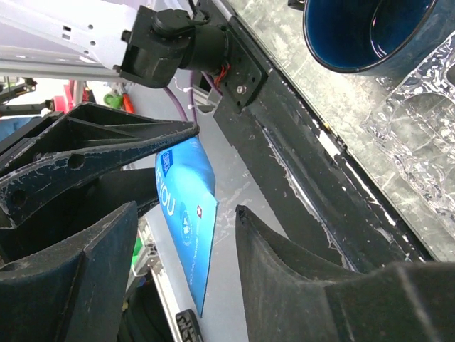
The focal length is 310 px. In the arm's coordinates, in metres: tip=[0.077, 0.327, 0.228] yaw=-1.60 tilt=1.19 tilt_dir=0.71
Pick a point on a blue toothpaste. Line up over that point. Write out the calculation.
Blue toothpaste: at (185, 181)
Spot straight below the gripper: (411, 177)
Gap right in the image ~ 0.024 m (measured parallel to the ground, though from here the point appears left of the landing spot)
Gap up in the image ~ 0.017 m
Image right, in the arm's axes = (cos(yaw), sin(yaw)) = (cos(-1.60), sin(-1.60)) = (-0.029, -1.000)
Image up, in the arm's axes = (-sin(yaw), cos(yaw)) = (1.000, -0.029)
Move = gap right * image right + gap up * image up = 0.024 * (-0.029, -1.000) + 0.017 * (1.000, -0.029) = (0.016, -0.024) m
Target = tip + move = (0.077, 0.327) + (0.016, -0.024) = (0.093, 0.303) m
Distance to move = sqrt(0.016**2 + (-0.024)**2) = 0.029 m
Lined up to begin with (within 0.02 m)? 0.029 >= 0.02, so no
